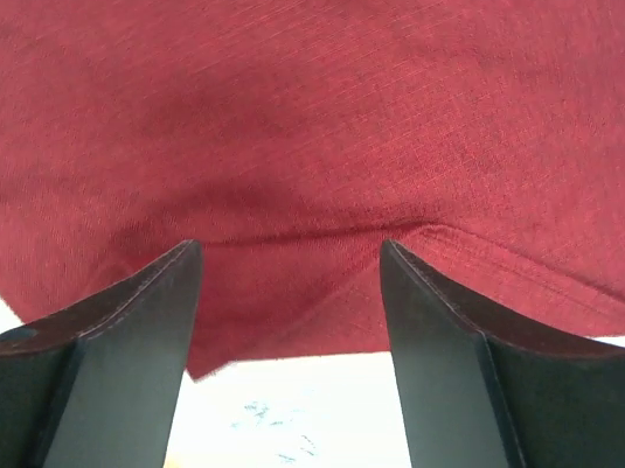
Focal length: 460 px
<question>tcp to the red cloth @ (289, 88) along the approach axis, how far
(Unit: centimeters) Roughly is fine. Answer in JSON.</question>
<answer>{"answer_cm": 9}</answer>
